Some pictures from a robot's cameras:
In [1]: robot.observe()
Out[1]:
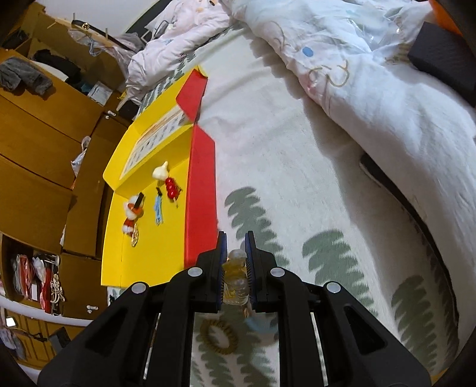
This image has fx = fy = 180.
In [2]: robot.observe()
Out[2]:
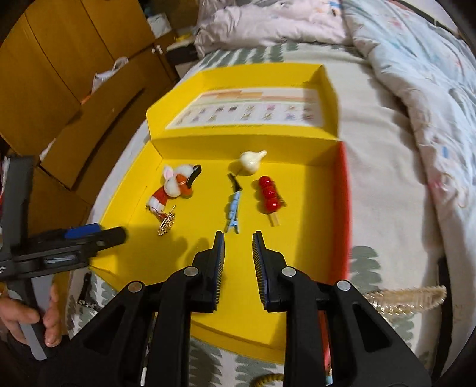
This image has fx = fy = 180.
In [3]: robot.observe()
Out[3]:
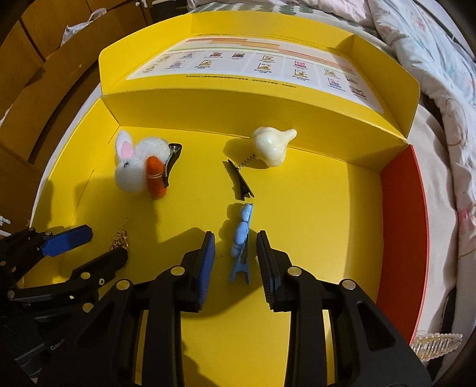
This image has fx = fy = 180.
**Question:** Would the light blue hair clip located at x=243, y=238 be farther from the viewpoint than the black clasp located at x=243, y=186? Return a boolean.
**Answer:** False

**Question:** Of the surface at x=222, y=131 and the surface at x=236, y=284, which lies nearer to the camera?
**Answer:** Of the surface at x=222, y=131 and the surface at x=236, y=284, the lower depth value goes to the surface at x=236, y=284.

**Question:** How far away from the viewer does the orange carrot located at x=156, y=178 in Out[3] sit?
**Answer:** The range from the camera to the orange carrot located at x=156, y=178 in Out[3] is 127 millimetres.

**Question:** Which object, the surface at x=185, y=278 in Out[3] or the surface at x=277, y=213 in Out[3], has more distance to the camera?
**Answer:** When the surface at x=185, y=278 in Out[3] and the surface at x=277, y=213 in Out[3] are compared by camera distance, the farther is the surface at x=277, y=213 in Out[3].

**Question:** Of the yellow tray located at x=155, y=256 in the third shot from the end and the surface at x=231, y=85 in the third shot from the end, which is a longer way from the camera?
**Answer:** Comparing how far the yellow tray located at x=155, y=256 in the third shot from the end and the surface at x=231, y=85 in the third shot from the end are from the camera, the farther is the surface at x=231, y=85 in the third shot from the end.

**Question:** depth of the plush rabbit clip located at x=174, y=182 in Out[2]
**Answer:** As far as I can tell, the plush rabbit clip located at x=174, y=182 in Out[2] is 262 millimetres from the camera.

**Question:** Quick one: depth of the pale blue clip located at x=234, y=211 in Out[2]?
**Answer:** The pale blue clip located at x=234, y=211 in Out[2] has a depth from the camera of 232 millimetres.

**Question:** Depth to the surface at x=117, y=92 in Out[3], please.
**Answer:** As far as I can tell, the surface at x=117, y=92 in Out[3] is 148 millimetres from the camera.

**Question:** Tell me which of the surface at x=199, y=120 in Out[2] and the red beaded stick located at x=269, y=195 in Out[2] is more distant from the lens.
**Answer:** Comparing the surface at x=199, y=120 in Out[2] with the red beaded stick located at x=269, y=195 in Out[2], the object at greater depth is the surface at x=199, y=120 in Out[2].

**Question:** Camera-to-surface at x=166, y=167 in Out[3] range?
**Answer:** Along the camera's viewing axis, the surface at x=166, y=167 in Out[3] is 141 millimetres out.

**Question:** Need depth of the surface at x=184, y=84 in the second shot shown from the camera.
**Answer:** The z-distance from the camera to the surface at x=184, y=84 in the second shot shown is 374 millimetres.

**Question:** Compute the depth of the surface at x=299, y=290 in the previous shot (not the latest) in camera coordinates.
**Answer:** The surface at x=299, y=290 in the previous shot (not the latest) appears at a camera distance of 65 millimetres.

